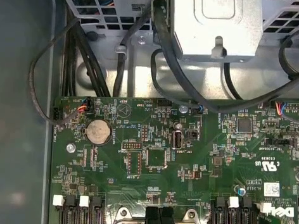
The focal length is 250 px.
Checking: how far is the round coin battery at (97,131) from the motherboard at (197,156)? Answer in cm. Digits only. 8.6
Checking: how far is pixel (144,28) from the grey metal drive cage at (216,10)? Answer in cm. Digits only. 9.9
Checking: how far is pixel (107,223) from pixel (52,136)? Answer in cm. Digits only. 8.6
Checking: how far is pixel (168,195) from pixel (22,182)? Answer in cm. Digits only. 11.1
